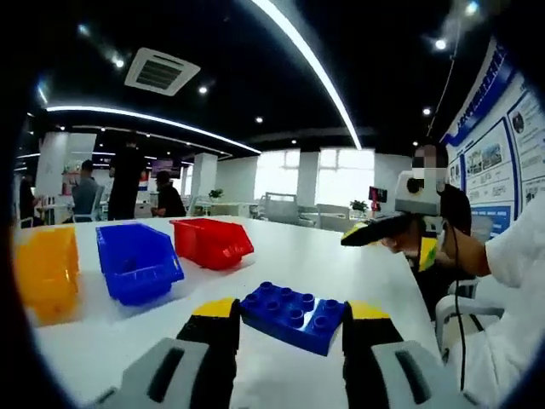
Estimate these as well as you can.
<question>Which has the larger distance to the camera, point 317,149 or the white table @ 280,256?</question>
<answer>Point 317,149 is deeper.</answer>
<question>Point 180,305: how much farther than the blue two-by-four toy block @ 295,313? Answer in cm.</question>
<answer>Looks like 10.1 cm.</answer>
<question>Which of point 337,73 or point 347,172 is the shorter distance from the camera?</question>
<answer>Pretty sure it's point 337,73.</answer>
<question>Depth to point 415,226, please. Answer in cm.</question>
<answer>The camera is 22.8 cm from point 415,226.</answer>
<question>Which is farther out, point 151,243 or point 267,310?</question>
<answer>Point 151,243.</answer>
